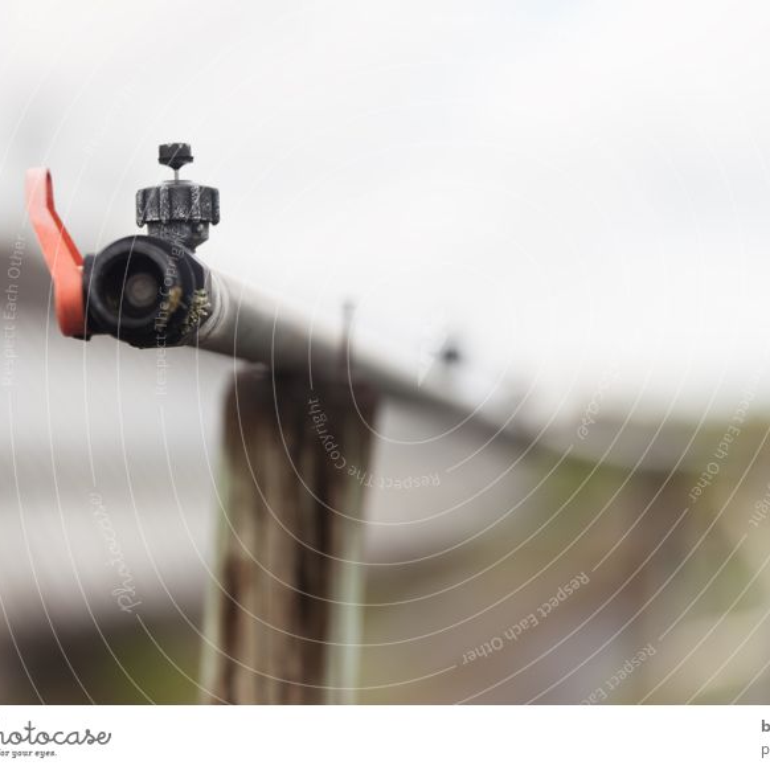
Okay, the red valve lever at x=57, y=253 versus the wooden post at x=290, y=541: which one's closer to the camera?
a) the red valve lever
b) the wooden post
a

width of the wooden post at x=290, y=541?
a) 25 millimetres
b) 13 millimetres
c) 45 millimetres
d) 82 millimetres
d

